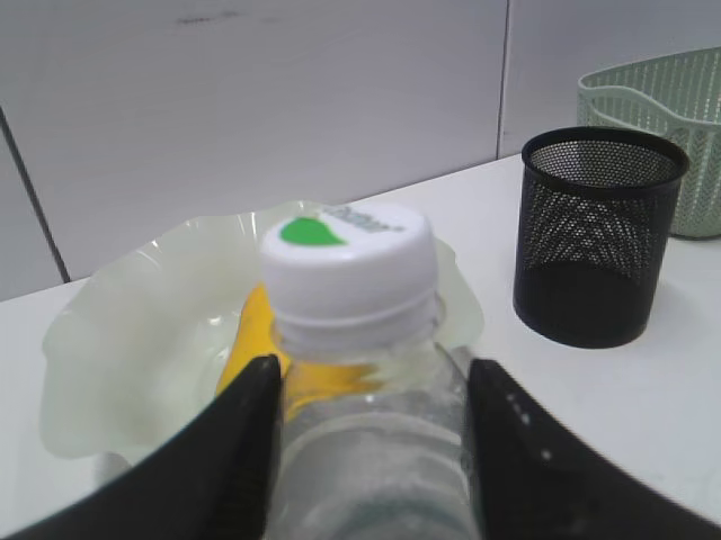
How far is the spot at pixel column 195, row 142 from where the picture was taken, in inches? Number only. 16.2
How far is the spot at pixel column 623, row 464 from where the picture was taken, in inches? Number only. 9.7
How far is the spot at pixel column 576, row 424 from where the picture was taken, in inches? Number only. 10.5
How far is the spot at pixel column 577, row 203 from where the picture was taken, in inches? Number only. 10.7
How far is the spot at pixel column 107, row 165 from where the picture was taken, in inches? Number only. 15.4
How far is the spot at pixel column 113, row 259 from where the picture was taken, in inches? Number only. 16.6
